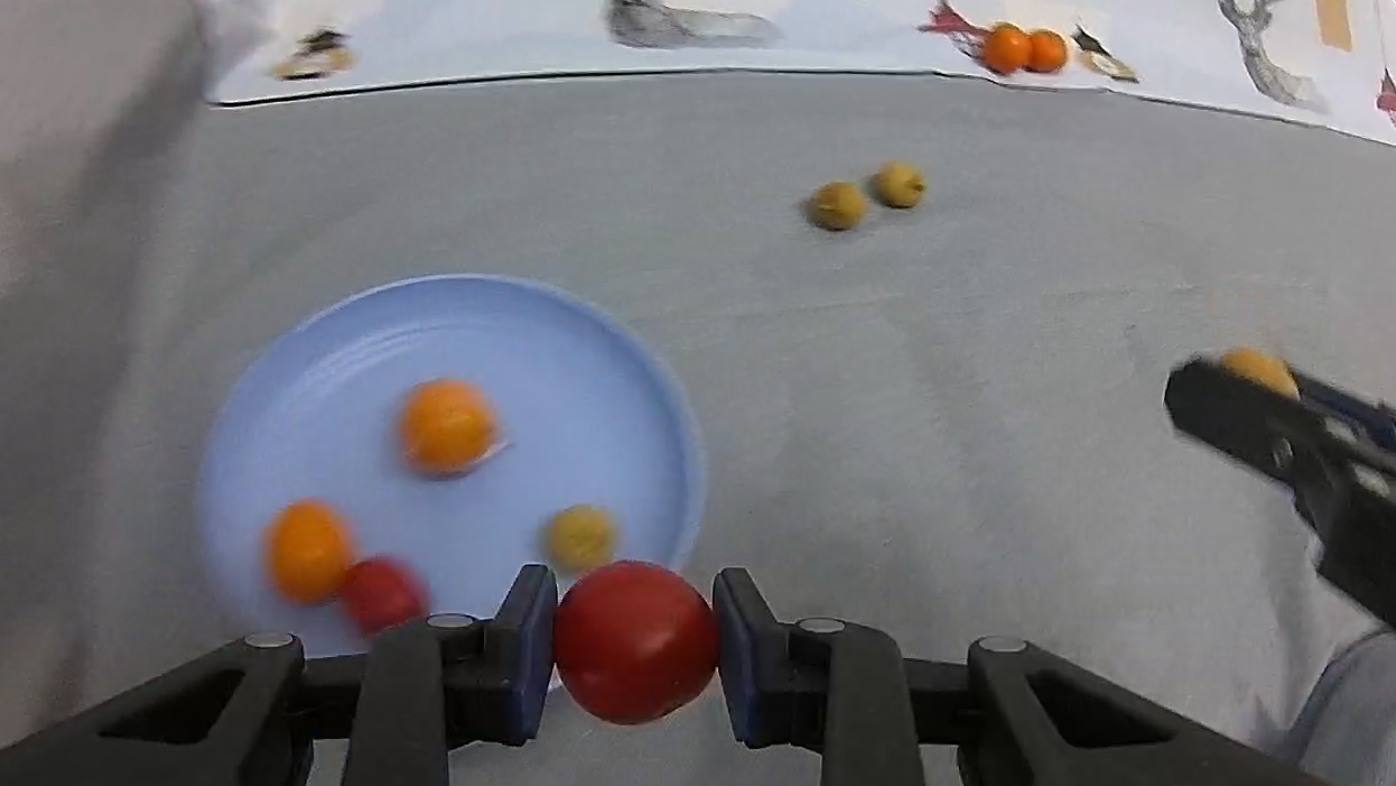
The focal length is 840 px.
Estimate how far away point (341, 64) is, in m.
0.51
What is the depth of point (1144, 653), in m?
0.30
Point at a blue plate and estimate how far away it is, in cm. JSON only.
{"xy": [592, 412], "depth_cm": 34.8}
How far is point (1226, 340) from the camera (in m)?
0.41
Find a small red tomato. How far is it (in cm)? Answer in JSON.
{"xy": [635, 635], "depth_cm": 13.4}
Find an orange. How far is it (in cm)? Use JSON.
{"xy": [448, 422], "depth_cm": 31.3}
